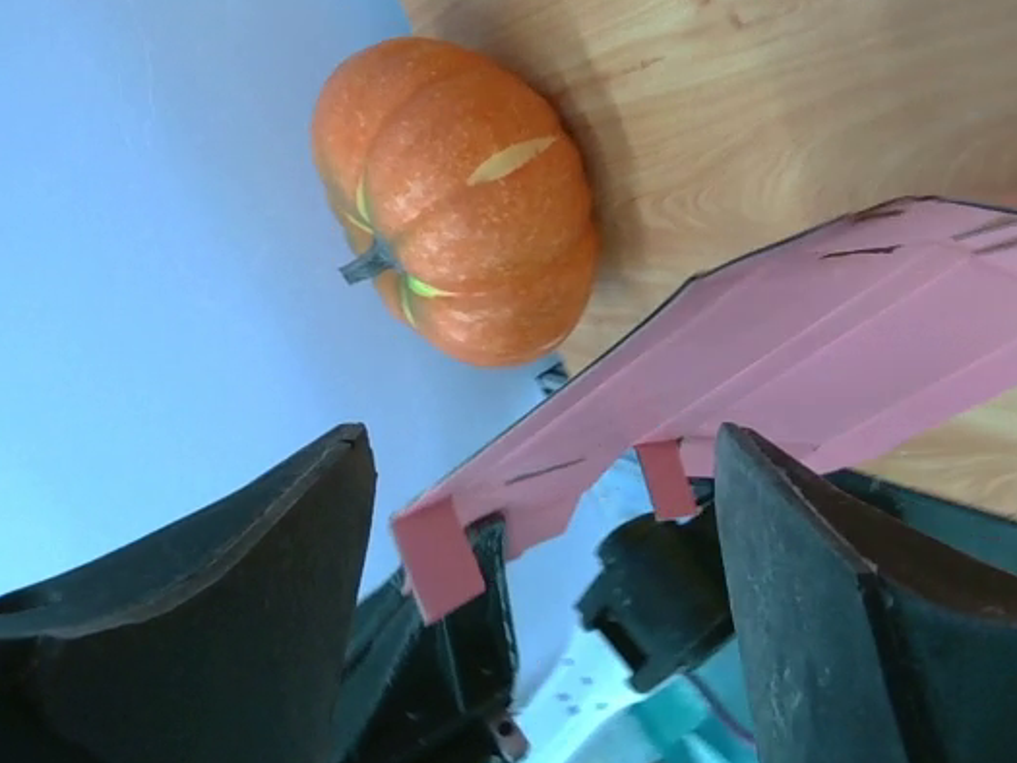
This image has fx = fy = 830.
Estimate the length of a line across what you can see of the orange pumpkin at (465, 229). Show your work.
Physical size ~ 20.6 cm
Opposite edges: (419, 37), (498, 364)
Size in pixels = sqrt((498 - 419)**2 + (364 - 37)**2) = 336 px
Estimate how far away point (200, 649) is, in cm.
7.6
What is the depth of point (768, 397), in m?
0.267
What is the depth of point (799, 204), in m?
0.402
